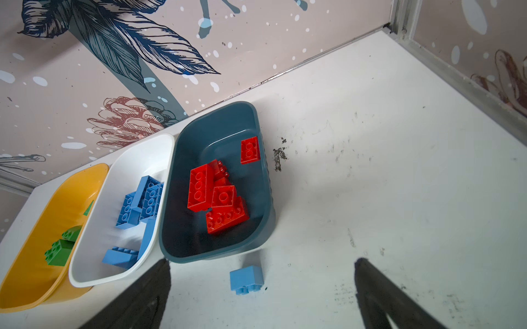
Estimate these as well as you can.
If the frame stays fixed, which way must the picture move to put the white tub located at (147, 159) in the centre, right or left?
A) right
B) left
A) right
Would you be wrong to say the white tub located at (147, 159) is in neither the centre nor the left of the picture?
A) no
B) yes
B) yes
